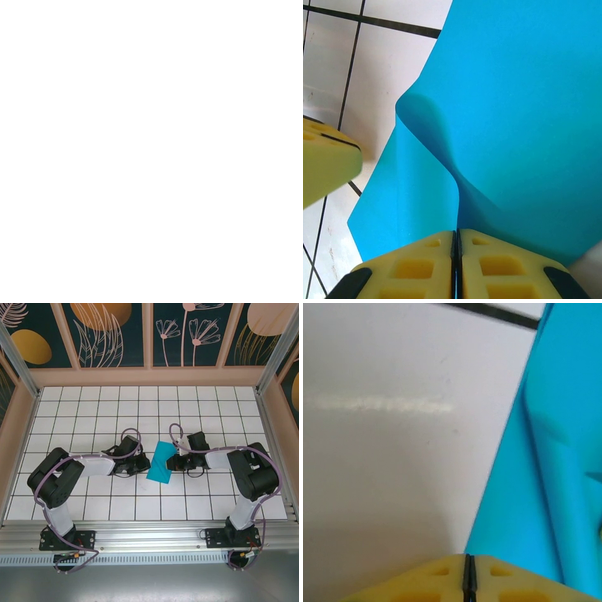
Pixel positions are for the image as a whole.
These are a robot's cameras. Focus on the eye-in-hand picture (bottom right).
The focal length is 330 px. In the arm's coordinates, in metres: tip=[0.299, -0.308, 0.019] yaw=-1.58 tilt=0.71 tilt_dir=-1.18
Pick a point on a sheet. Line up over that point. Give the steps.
Sheet: at (599, 391)
Where the gripper would land: (456, 559)
Gap right in the image ≈ 0.068 m
Gap up in the image ≈ 0.050 m
Image right, in the arm's axes = (cos(yaw), sin(yaw)) = (cos(-1.58), sin(-1.58)) = (-0.009, -1.000)
Image up, in the arm's axes = (-sin(yaw), cos(yaw)) = (1.000, -0.009)
Move = gap right × image right + gap up × image up = 0.068 × (-0.009, -1.000) + 0.050 × (1.000, -0.009) = (0.049, -0.068) m
New position = tip + move = (0.299, -0.308) + (0.049, -0.068) = (0.348, -0.376) m
Length of the move = √(0.049² + (-0.068)²) = 0.084 m
Lined up before the move (within 0.02 m)? 0.084 ≥ 0.02, so no
